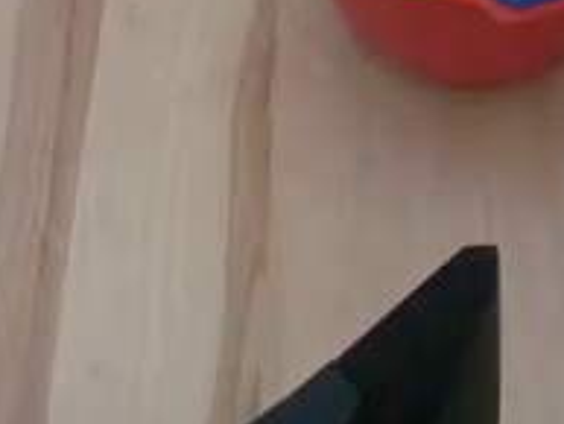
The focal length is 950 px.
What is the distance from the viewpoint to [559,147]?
0.215 m

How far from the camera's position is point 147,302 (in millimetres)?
229

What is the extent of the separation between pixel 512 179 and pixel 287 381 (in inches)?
2.65

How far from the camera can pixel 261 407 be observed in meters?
0.213

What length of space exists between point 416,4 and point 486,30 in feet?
0.052

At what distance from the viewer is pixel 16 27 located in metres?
0.268

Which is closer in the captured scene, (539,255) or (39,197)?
(539,255)

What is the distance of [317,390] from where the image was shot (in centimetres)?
7.3

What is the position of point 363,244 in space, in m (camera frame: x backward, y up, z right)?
(-0.220, -0.007, 0.020)

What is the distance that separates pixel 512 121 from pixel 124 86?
9.9 cm

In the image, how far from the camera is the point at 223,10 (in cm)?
25.4

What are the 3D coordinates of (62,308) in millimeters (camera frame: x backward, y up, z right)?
(-234, -21, -48)

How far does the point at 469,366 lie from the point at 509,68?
0.145m

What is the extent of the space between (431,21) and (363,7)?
0.017 meters

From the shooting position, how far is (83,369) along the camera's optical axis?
0.227m

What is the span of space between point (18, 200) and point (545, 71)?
13.1 centimetres

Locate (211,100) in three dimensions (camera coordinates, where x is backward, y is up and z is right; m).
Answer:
(-0.245, 0.028, -0.016)

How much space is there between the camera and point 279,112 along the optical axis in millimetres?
238

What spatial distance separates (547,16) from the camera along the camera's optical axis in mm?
186
